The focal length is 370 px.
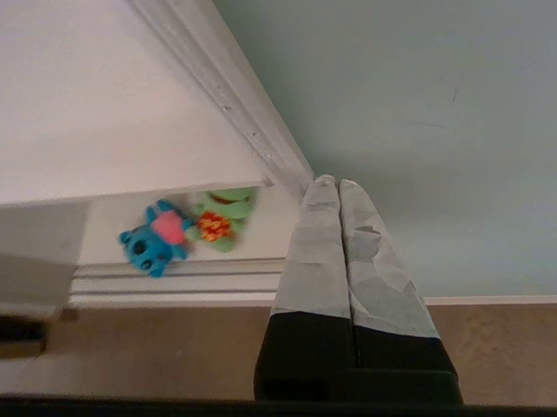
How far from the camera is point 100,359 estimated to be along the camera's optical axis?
1.011m

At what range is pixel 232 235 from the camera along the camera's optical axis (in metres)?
0.886

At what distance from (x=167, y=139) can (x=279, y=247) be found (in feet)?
1.567

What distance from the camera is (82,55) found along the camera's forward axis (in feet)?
1.759

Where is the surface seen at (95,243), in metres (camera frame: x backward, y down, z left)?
(-1.035, 0.096, 0.498)

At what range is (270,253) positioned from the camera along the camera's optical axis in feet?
2.899

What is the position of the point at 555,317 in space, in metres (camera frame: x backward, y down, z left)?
(-0.750, 0.234, -0.593)

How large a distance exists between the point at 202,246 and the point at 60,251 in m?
0.380

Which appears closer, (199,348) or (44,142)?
(44,142)

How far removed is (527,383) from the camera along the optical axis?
73.2 centimetres

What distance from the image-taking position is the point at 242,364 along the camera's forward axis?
35.50 inches

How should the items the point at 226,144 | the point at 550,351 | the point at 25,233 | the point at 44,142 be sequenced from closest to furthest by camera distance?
the point at 226,144
the point at 44,142
the point at 550,351
the point at 25,233

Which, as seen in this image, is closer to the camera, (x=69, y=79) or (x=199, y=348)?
(x=69, y=79)

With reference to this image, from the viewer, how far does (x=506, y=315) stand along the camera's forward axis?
30.51 inches

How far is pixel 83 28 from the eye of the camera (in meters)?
0.551

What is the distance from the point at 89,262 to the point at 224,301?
0.411m

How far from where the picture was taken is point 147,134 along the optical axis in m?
0.463

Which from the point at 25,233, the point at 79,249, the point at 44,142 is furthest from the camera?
the point at 79,249

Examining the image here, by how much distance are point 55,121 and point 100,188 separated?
136mm

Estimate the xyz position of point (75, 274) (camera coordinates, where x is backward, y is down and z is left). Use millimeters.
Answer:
(-1037, 180, 554)

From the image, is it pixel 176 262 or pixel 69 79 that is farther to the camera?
pixel 176 262

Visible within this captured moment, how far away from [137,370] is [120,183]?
0.705 metres

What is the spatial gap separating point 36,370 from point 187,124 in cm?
99.2
